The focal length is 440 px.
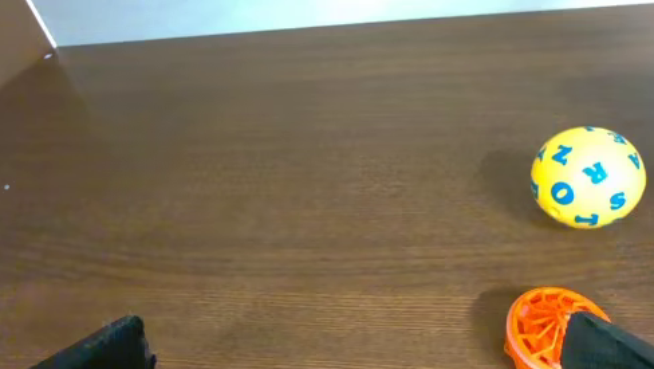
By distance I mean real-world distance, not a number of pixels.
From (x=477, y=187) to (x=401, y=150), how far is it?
7.7 cm

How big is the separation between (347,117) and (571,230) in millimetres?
225

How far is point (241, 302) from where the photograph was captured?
282mm

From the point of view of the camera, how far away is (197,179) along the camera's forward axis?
0.39m

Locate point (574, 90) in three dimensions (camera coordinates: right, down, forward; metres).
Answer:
(0.237, -0.090, 0.397)

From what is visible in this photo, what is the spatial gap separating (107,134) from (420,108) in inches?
12.68

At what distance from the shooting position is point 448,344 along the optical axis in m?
0.24

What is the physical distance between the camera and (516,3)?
54.1 centimetres

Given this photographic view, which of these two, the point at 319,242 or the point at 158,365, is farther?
the point at 319,242

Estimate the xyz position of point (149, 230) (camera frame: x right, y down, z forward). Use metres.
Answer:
(-0.137, 0.035, 0.349)

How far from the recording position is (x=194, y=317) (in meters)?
0.28

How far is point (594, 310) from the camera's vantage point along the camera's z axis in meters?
0.21

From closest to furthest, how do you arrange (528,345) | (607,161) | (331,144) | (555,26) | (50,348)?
(528,345) < (607,161) < (50,348) < (331,144) < (555,26)

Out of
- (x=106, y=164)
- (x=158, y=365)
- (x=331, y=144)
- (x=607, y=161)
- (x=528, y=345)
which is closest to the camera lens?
(x=528, y=345)

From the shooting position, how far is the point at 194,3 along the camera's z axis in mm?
614

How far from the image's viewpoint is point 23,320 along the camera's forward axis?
30.3cm

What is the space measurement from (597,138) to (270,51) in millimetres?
421

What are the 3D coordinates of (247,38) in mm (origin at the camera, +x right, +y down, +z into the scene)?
(-108, -201, 607)

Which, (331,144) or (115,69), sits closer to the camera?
(331,144)

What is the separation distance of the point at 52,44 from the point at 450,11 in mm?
594

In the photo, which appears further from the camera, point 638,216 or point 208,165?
point 208,165

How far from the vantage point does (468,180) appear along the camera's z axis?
0.33 metres

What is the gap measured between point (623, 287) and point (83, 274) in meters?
0.36
